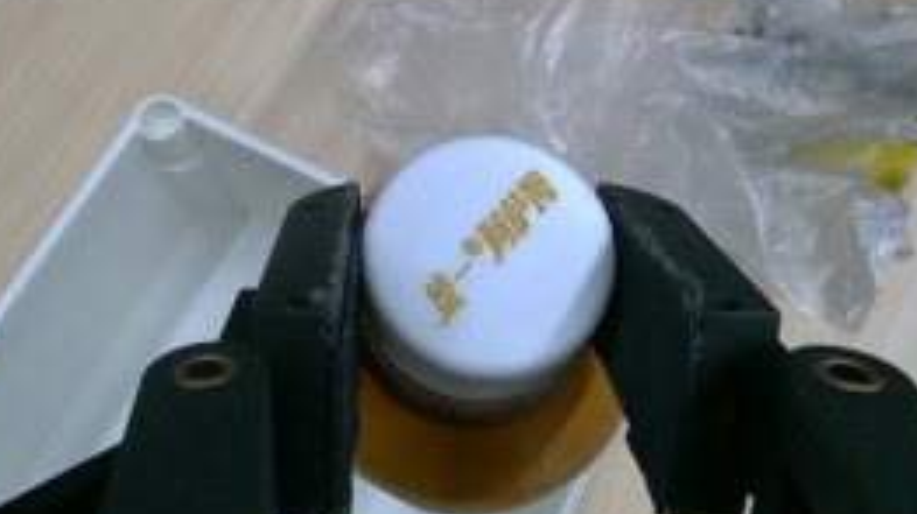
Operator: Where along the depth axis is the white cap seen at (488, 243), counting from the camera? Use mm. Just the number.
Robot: 92
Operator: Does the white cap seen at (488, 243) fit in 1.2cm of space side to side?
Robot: Nope.
